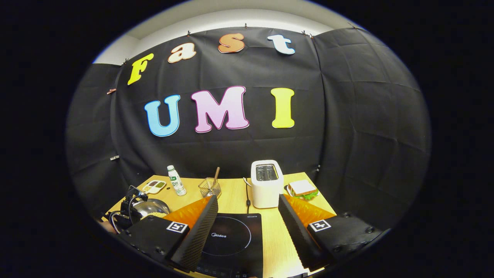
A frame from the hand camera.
In terms of distance to the camera, between the bottle and the white toaster the larger belongs to the bottle.
The real-world distance between the sandwich at (301,188) and the white toaster at (266,175) is approximately 185 mm.
The physical width of the white toaster comes out to 116 mm.
Measured from the camera, the sandwich is 490 mm away.
